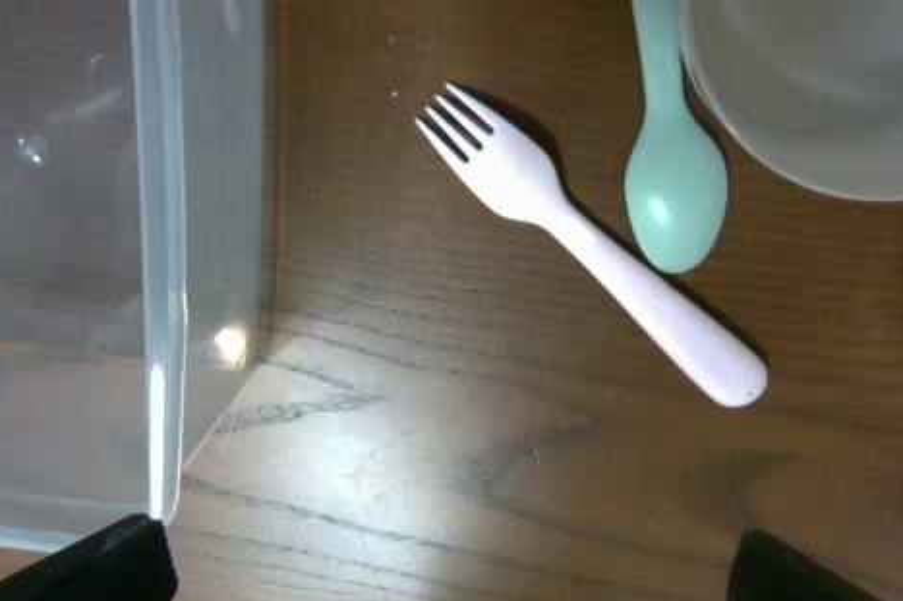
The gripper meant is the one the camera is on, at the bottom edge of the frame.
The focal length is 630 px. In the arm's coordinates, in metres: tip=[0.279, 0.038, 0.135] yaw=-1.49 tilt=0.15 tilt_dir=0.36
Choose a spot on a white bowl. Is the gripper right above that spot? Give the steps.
White bowl: at (892, 97)
Where the gripper would land: (459, 328)
Gap right in the image ≈ 0.139 m
Gap up in the image ≈ 0.082 m
Image right, in the arm's axes = (cos(yaw), sin(yaw)) = (cos(-1.49), sin(-1.49)) = (0.081, -0.997)
Image up, in the arm's axes = (-sin(yaw), cos(yaw)) = (0.997, 0.081)
Move = gap right · image right + gap up · image up = 0.139 · (0.081, -0.997) + 0.082 · (0.997, 0.081) = (0.093, -0.132) m
Target = tip + move = (0.279, 0.038) + (0.093, -0.132) = (0.372, -0.094) m
Length of the move = √(0.093² + (-0.132)²) = 0.161 m
Lined up (within 0.02 m)? 0.161 ≥ 0.02, so no
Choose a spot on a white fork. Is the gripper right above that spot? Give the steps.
White fork: at (509, 174)
Where the gripper would land: (459, 328)
Gap right in the image ≈ 0.017 m
Gap up in the image ≈ 0.057 m
Image right, in the arm's axes = (cos(yaw), sin(yaw)) = (cos(-1.49), sin(-1.49)) = (0.081, -0.997)
Image up, in the arm's axes = (-sin(yaw), cos(yaw)) = (0.997, 0.081)
Move = gap right · image right + gap up · image up = 0.017 · (0.081, -0.997) + 0.057 · (0.997, 0.081) = (0.058, -0.012) m
Target = tip + move = (0.279, 0.038) + (0.058, -0.012) = (0.337, 0.026) m
Length of the move = √(0.058² + (-0.012)²) = 0.059 m
Lined up (within 0.02 m)? 0.059 ≥ 0.02, so no
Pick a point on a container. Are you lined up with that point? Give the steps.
Container: at (45, 134)
Where the gripper would land: (459, 328)
Gap right in the image ≈ -0.151 m
Gap up in the image ≈ 0.069 m
Image right, in the arm's axes = (cos(yaw), sin(yaw)) = (cos(-1.49), sin(-1.49)) = (0.081, -0.997)
Image up, in the arm's axes = (-sin(yaw), cos(yaw)) = (0.997, 0.081)
Move = gap right · image right + gap up · image up = -0.151 · (0.081, -0.997) + 0.069 · (0.997, 0.081) = (0.057, 0.156) m
Target = tip + move = (0.279, 0.038) + (0.057, 0.156) = (0.336, 0.194) m
Length of the move = √(0.057² + 0.156²) = 0.166 m
Lined up (within 0.02 m)? 0.166 ≥ 0.02, so no
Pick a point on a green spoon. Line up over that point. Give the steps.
Green spoon: at (675, 167)
Where the gripper would land: (459, 328)
Gap right in the image ≈ 0.071 m
Gap up in the image ≈ 0.059 m
Image right, in the arm's axes = (cos(yaw), sin(yaw)) = (cos(-1.49), sin(-1.49)) = (0.081, -0.997)
Image up, in the arm's axes = (-sin(yaw), cos(yaw)) = (0.997, 0.081)
Move = gap right · image right + gap up · image up = 0.071 · (0.081, -0.997) + 0.059 · (0.997, 0.081) = (0.065, -0.066) m
Target = tip + move = (0.279, 0.038) + (0.065, -0.066) = (0.344, -0.028) m
Length of the move = √(0.065² + (-0.066)²) = 0.093 m
Lined up to begin with (within 0.02 m)? 0.093 ≥ 0.02, so no
